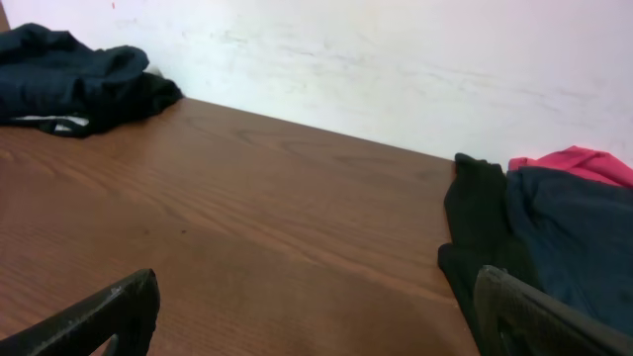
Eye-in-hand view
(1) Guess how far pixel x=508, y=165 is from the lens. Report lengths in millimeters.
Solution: ~541 mm
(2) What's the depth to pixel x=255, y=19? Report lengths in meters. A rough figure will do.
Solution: ~0.59 m
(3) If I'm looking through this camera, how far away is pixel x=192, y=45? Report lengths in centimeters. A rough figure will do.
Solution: ~66 cm
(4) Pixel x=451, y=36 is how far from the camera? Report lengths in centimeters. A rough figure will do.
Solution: ~49 cm
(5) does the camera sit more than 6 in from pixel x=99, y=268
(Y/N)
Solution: Y
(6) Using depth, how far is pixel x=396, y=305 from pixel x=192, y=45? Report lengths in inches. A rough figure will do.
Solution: ~24 in
